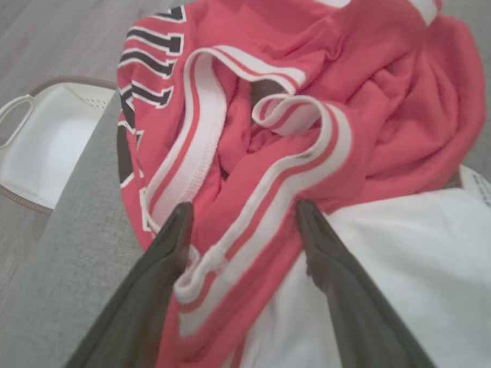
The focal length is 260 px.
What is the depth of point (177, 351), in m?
0.091
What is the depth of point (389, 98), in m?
0.109
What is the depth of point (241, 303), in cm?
8.9
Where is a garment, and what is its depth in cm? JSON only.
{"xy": [362, 134], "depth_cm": 9.3}
